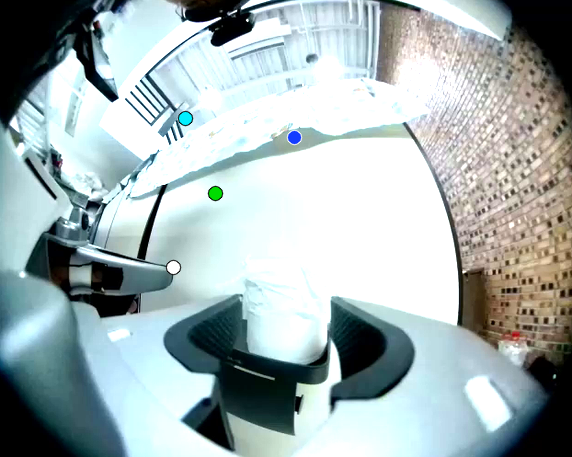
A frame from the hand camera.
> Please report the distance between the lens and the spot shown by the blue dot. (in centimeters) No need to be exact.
30 cm.
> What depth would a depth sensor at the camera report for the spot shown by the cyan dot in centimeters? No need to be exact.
235 cm.
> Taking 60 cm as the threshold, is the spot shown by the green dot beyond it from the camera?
No.
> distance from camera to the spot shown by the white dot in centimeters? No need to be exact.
31 cm.
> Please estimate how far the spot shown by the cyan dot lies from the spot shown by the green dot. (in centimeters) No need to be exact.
395 cm.
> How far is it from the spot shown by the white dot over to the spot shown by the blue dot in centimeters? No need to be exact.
47 cm.
